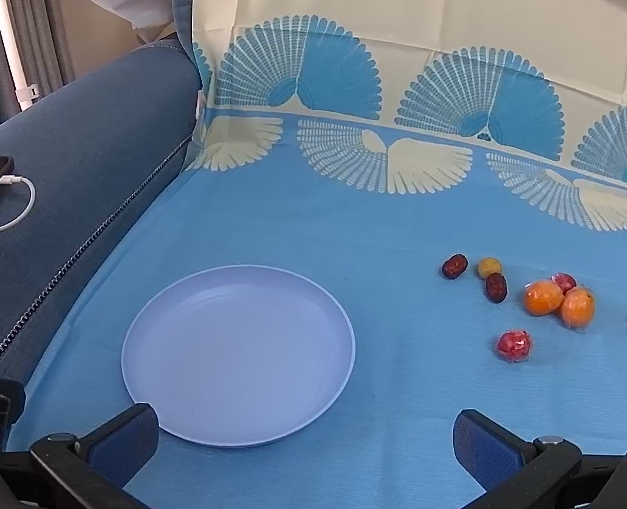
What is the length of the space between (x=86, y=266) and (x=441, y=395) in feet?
1.26

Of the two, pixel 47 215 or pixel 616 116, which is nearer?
pixel 47 215

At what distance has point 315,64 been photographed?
67.4 centimetres

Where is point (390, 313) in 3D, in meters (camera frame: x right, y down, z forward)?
(0.075, 0.057, 0.439)

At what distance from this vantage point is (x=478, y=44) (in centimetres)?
61.4

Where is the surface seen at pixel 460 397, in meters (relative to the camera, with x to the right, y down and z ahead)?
(0.126, 0.119, 0.359)

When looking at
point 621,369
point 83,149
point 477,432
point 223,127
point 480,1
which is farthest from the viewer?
point 223,127

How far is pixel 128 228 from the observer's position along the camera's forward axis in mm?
537

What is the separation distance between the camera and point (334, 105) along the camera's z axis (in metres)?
0.70

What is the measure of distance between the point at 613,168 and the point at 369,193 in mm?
440

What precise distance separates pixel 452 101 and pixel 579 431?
51.9 cm

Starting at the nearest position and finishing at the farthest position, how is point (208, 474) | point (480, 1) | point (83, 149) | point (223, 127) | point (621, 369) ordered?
point (208, 474), point (621, 369), point (83, 149), point (480, 1), point (223, 127)

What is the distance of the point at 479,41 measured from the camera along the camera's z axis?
0.61 m

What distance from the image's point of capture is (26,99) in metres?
0.75

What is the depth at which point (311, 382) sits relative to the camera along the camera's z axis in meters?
0.36

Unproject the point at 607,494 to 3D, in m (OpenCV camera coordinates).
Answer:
(0.052, 0.040, 0.059)

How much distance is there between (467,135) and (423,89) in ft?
0.33

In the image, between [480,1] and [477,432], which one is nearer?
[477,432]

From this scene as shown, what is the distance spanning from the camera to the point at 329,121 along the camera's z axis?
71.4 centimetres

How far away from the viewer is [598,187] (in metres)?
0.64

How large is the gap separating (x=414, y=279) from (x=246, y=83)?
43.1 cm

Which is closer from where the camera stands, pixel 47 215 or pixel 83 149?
pixel 47 215

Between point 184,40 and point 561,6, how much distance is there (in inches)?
24.01
